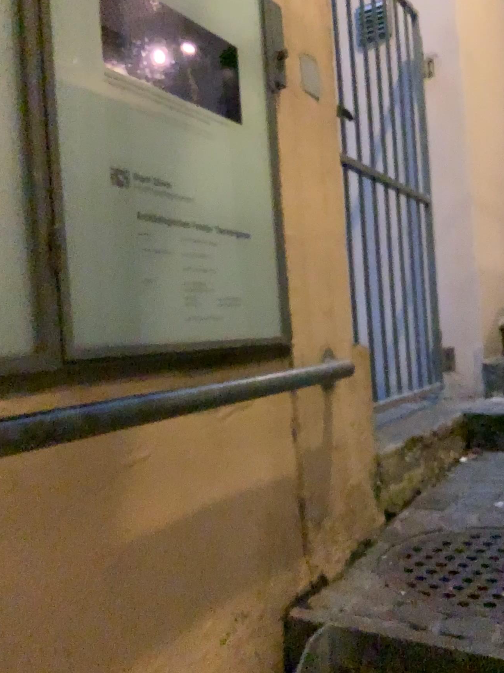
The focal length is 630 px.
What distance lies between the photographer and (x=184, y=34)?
1.30 metres

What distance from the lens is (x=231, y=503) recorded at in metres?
1.16

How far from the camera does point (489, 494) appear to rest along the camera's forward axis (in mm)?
1926

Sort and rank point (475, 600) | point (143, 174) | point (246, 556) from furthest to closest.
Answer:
point (475, 600), point (246, 556), point (143, 174)

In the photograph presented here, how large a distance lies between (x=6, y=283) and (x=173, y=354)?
0.33 metres

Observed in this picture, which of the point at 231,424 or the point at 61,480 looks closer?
the point at 61,480

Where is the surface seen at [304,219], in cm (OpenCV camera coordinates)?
(12, -27, 145)

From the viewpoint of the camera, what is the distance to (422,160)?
9.44ft

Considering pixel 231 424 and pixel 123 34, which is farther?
pixel 123 34

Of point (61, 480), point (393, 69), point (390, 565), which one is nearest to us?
point (61, 480)

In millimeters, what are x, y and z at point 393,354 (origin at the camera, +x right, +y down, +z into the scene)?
(541, 67, 2416)

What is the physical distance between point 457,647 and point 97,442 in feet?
2.37

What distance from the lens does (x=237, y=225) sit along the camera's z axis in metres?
1.23

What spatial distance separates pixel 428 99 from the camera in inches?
112

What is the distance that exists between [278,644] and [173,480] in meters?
0.46

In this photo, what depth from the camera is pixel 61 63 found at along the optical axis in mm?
881

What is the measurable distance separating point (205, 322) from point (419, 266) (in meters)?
1.66

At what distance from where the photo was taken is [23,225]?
0.82 m

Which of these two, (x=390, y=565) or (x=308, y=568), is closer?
(x=308, y=568)

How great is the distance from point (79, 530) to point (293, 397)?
613 millimetres

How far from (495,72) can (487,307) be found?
1.83 metres

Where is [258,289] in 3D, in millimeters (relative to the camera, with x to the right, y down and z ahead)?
(13, -95, 1276)

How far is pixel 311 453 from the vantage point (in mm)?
1387
